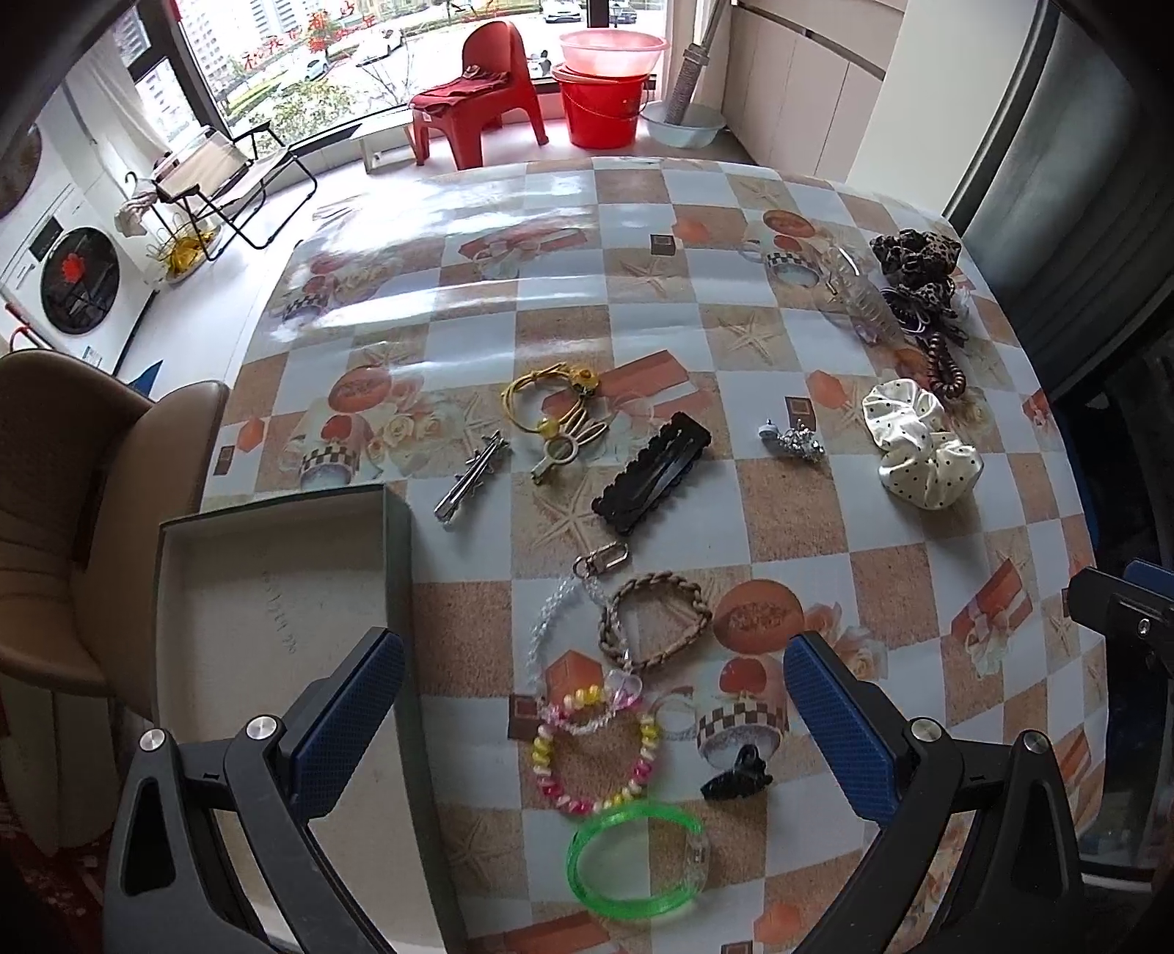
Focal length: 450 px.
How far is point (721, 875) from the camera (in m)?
0.180
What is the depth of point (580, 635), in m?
0.231
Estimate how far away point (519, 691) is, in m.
0.222
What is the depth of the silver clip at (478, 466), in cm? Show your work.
True span ≈ 6.2 cm
Opposite edges: (439, 520), (501, 435)
Span in the image = √((501 − 439)² + (520 − 435)²) = 105 px
Depth = focal length × true span ÷ span in the image = 450 × 6.2 ÷ 105 = 26.6 cm
